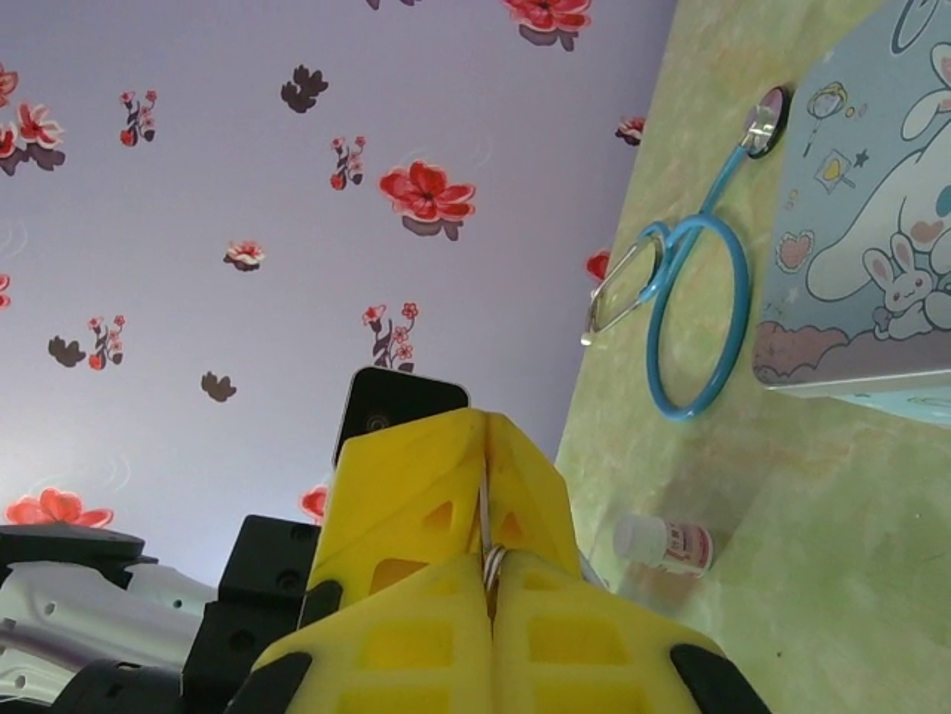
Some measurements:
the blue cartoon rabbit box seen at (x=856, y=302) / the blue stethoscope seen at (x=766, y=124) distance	26 centimetres
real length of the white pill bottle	6 centimetres
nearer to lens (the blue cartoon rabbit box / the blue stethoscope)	the blue cartoon rabbit box
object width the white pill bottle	3 centimetres
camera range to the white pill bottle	33 centimetres
